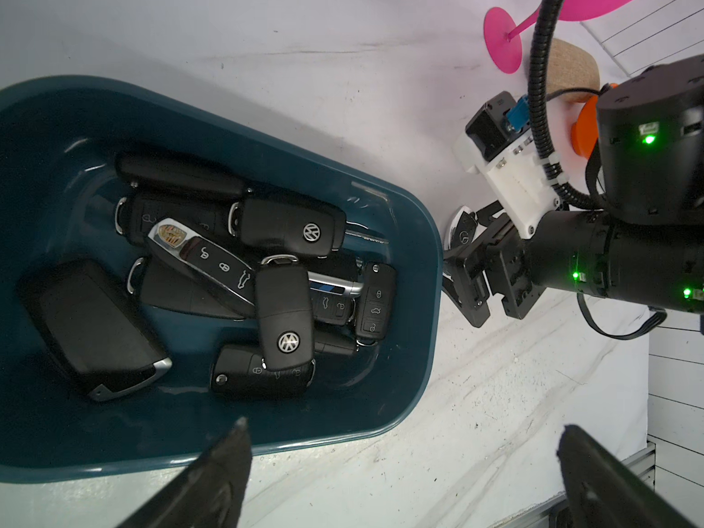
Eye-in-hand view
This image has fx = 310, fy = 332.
**Question:** Compute the depth of the point at (180, 302) in camera coordinates. (in centimeters) Just the number.
**Answer:** 20.6

**Question:** please estimate depth for the point at (506, 444)
(in centimeters) Just the number.
**Answer:** 36.2

**Question:** Distance of the point at (472, 352) from the lens? (in centimeters) Just the number.
**Answer:** 33.9

